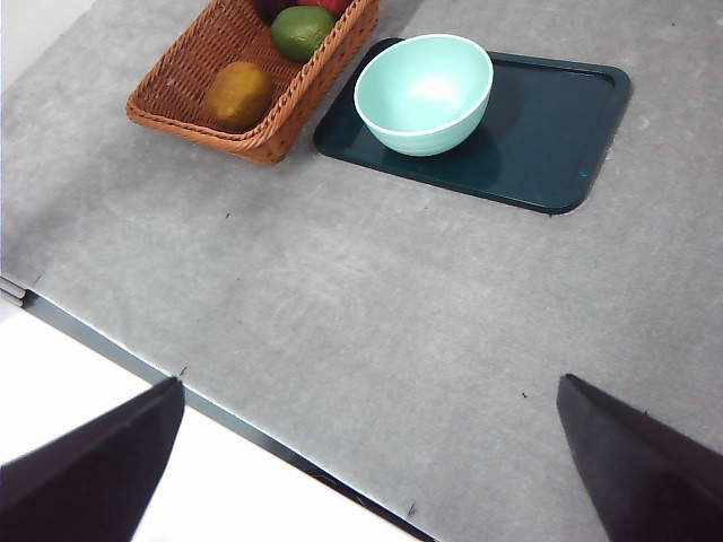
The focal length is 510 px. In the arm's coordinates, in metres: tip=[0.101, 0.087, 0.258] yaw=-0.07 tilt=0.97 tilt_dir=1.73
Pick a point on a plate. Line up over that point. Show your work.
Plate: pixel (543, 124)
Going straight down, the gripper lands at: (489, 517)
Gap right in the image ≈ 0.085 m
Gap up in the image ≈ 0.311 m
Image right, in the arm's axes = (cos(yaw), sin(yaw)) = (cos(-0.07), sin(-0.07)) = (0.998, -0.070)
Image up, in the arm's axes = (-sin(yaw), cos(yaw)) = (0.070, 0.998)
Move = gap right * image right + gap up * image up = 0.085 * (0.998, -0.070) + 0.311 * (0.070, 0.998) = (0.107, 0.304) m
Target = tip + move = (0.101, 0.087) + (0.107, 0.304) = (0.208, 0.391) m
Length of the move = sqrt(0.107^2 + 0.304^2) = 0.322 m
Lined up already (within 0.02 m)? 0.322 >= 0.02, so no
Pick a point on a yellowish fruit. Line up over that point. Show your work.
Yellowish fruit: pixel (238, 95)
Going straight down, the gripper lands at: (489, 517)
Gap right in the image ≈ -0.188 m
Gap up in the image ≈ 0.368 m
Image right, in the arm's axes = (cos(yaw), sin(yaw)) = (cos(-0.07), sin(-0.07)) = (0.998, -0.070)
Image up, in the arm's axes = (-sin(yaw), cos(yaw)) = (0.070, 0.998)
Move = gap right * image right + gap up * image up = -0.188 * (0.998, -0.070) + 0.368 * (0.070, 0.998) = (-0.162, 0.380) m
Target = tip + move = (0.101, 0.087) + (-0.162, 0.380) = (-0.061, 0.467) m
Length of the move = sqrt((-0.162)^2 + 0.380^2) = 0.413 m
Lined up already (within 0.02 m)? 0.413 >= 0.02, so no
